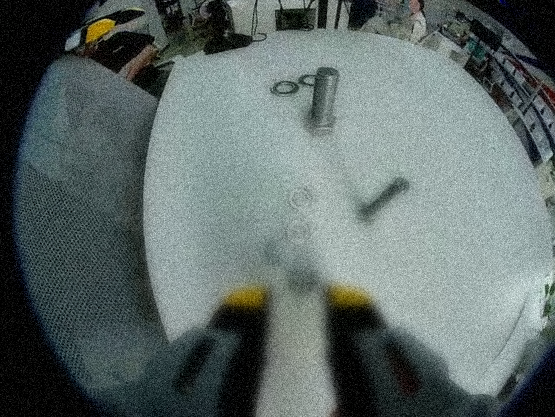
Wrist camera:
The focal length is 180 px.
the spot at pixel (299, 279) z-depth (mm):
122
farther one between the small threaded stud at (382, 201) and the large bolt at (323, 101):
large bolt
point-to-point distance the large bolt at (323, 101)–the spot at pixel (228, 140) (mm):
98
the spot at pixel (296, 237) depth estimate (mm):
133
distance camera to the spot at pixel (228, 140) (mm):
166
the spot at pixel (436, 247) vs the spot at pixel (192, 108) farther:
spot at pixel (192, 108)
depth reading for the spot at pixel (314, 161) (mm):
155
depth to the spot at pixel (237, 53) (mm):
253
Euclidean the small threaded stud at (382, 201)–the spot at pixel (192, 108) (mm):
243
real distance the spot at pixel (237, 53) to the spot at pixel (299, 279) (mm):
390
